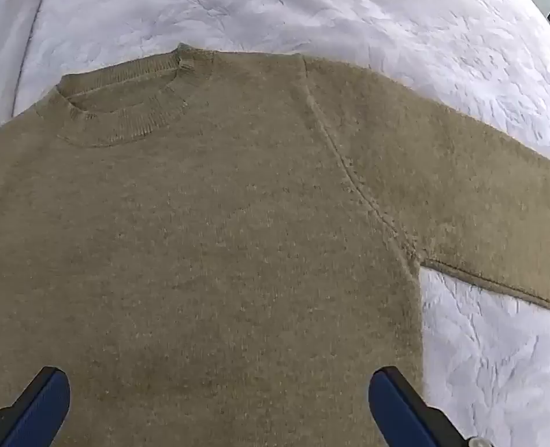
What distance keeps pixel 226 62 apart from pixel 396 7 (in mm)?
190

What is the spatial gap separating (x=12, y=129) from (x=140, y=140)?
0.15 metres

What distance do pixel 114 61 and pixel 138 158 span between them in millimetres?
124

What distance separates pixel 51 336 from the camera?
221 millimetres

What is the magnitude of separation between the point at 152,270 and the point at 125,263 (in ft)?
0.07

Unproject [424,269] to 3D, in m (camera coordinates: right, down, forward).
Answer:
(0.108, 0.029, 0.237)

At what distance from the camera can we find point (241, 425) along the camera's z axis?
0.20 meters

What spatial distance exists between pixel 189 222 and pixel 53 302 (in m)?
0.12

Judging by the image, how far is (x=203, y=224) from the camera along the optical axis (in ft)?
0.83

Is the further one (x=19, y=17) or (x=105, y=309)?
(x=19, y=17)

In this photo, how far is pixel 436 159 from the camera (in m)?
0.26

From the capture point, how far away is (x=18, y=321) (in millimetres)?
223

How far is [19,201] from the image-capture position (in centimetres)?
25.7

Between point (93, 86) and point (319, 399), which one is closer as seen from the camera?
point (319, 399)

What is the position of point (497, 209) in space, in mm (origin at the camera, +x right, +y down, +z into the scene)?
(175, -17, 239)

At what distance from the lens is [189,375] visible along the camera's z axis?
21.7cm

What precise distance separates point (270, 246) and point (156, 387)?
0.13 metres

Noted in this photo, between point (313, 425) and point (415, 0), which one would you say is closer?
point (313, 425)

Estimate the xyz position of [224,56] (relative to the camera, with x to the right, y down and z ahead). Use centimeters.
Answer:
(-4.0, -15.1, 29.4)

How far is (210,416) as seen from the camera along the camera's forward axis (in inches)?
8.16

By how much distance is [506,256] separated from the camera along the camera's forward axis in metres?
0.23
